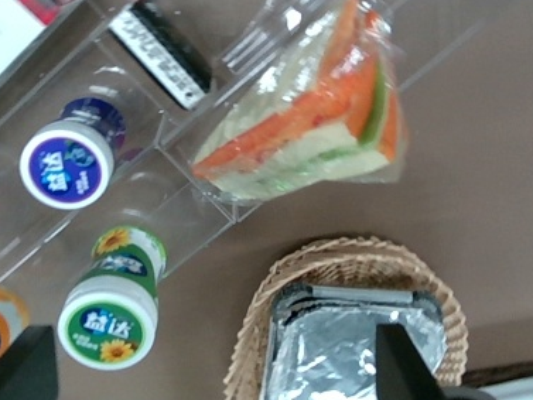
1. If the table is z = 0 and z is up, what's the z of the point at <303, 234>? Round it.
0.00 m
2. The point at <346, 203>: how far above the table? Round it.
0.00 m
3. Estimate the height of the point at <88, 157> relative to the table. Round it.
0.17 m
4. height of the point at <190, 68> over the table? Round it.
0.14 m
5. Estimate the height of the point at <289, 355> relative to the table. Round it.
0.08 m
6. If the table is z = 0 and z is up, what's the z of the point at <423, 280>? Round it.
0.05 m
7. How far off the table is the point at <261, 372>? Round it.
0.06 m
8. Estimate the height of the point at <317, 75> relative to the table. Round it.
0.24 m
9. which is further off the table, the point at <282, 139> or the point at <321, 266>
The point at <282, 139>
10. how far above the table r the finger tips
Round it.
0.36 m
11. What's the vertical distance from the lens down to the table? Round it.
0.49 m
